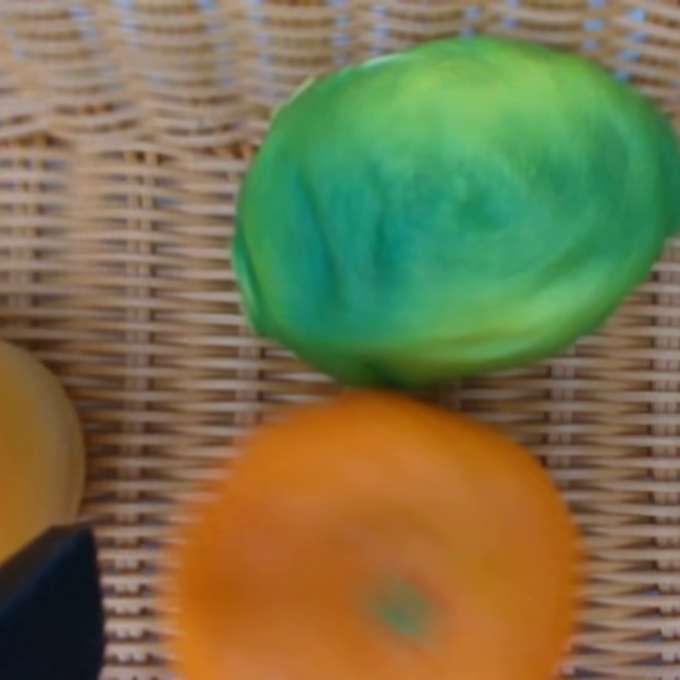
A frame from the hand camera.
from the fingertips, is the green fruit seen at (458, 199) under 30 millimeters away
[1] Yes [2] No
[2] No
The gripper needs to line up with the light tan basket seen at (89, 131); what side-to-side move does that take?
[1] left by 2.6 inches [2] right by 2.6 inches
[1] left by 2.6 inches
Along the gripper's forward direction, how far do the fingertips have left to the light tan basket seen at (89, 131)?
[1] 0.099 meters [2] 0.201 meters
[1] 0.099 meters
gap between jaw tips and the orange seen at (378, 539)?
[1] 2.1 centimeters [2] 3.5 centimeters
[1] 2.1 centimeters
